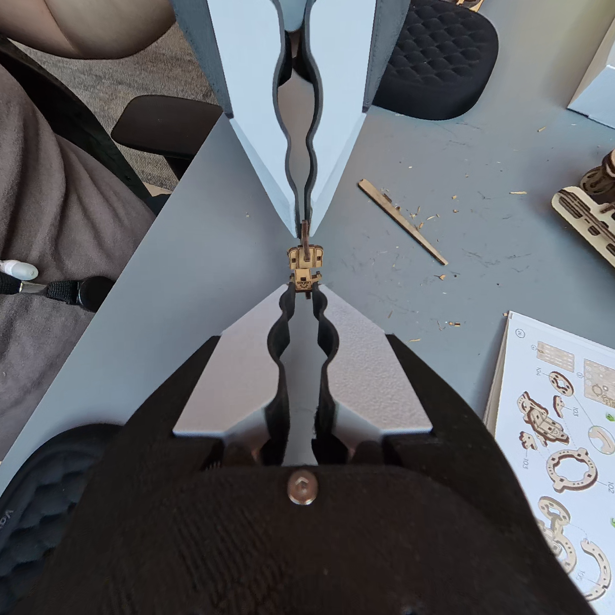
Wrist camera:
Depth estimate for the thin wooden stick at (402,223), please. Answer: About 202 millimeters from the camera.
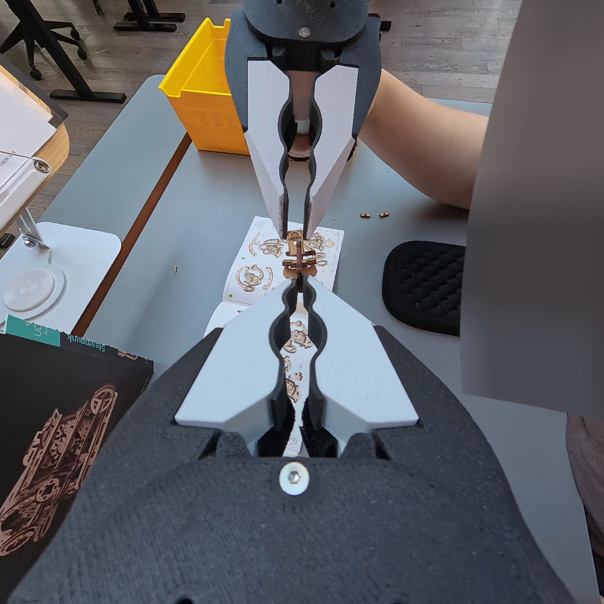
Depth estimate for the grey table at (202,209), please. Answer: About 408 millimeters from the camera.
